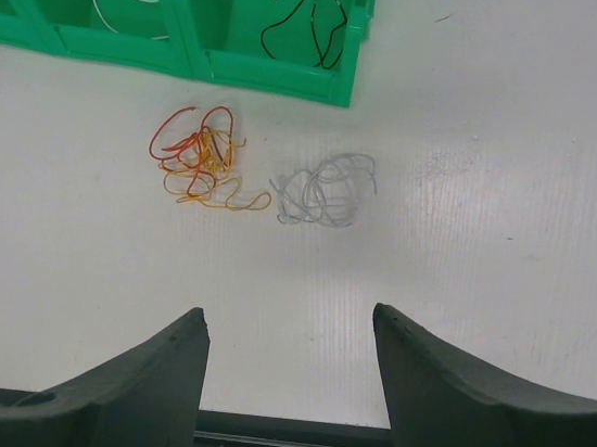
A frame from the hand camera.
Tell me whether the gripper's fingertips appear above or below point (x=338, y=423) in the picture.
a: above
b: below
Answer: a
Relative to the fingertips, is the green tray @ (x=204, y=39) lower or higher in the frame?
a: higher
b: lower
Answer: a
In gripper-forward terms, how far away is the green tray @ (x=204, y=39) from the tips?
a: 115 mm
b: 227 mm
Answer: b
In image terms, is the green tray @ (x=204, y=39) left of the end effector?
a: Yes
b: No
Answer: a
